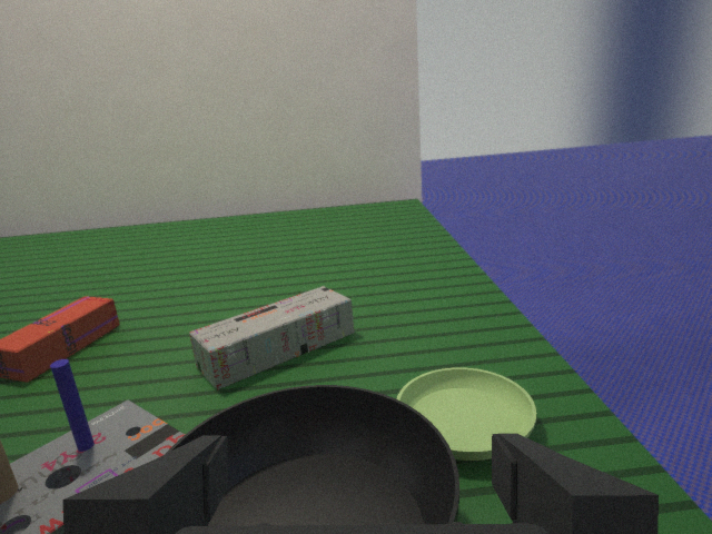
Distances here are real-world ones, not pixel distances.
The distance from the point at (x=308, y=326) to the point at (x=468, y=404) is 10.7 centimetres.
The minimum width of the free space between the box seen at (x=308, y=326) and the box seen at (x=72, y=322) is 9.3 centimetres.
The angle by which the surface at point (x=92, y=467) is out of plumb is 90 deg.
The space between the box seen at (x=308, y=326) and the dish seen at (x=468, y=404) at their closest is 7.8 centimetres.
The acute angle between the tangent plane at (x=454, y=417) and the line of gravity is 90 deg.
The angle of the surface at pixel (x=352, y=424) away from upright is 23 deg.
